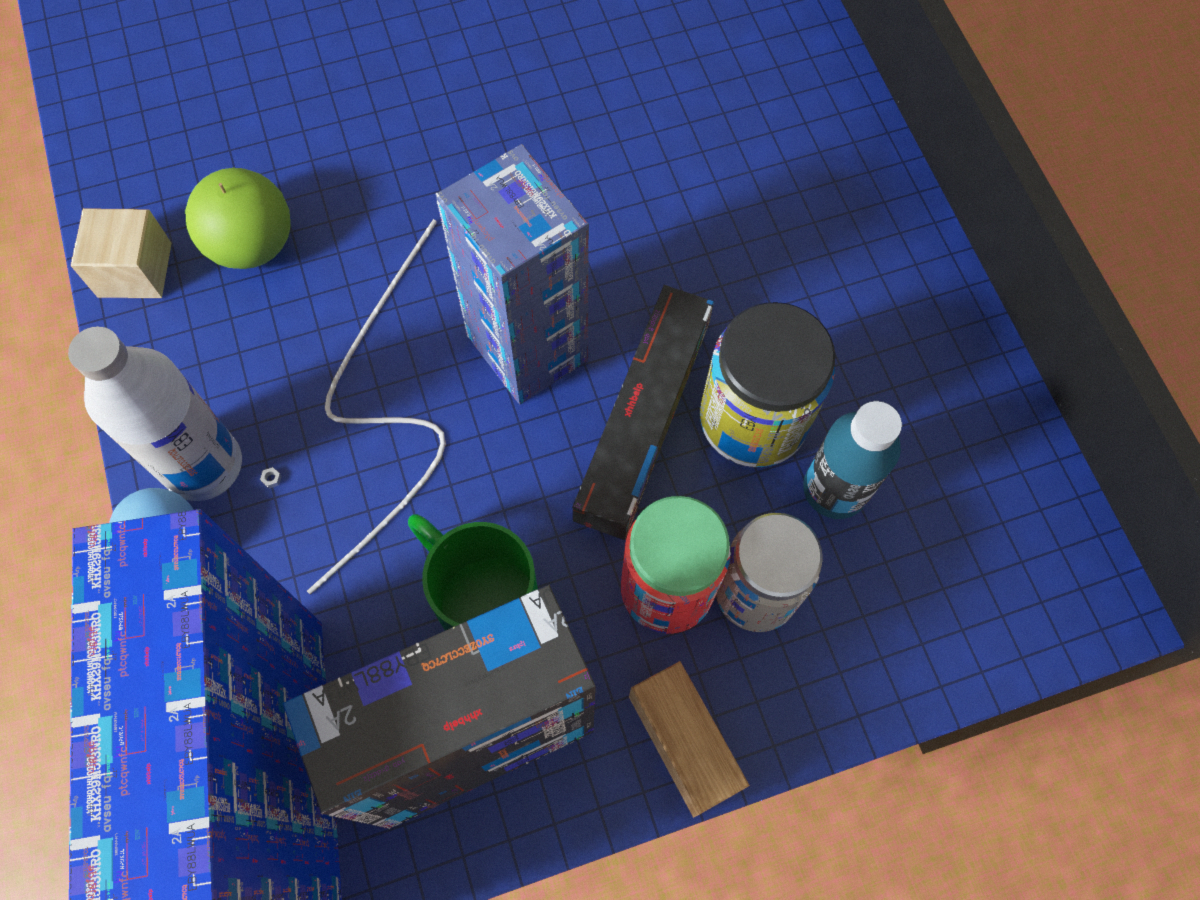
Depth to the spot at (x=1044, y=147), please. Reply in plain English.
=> Looks like 69.3 inches.
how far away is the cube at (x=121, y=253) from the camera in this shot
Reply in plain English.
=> Roughly 32.9 inches from the viewpoint.
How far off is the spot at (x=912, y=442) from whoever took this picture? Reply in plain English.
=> The camera is 33.1 inches from the spot at (x=912, y=442).
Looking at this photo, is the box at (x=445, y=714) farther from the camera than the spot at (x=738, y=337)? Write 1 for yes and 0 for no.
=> 0
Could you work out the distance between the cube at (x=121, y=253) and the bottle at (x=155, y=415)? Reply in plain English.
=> I get 8.3 inches.
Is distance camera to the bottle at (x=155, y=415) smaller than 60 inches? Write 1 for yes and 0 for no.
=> 1
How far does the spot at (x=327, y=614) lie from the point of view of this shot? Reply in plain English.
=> I'd estimate 31.0 inches.
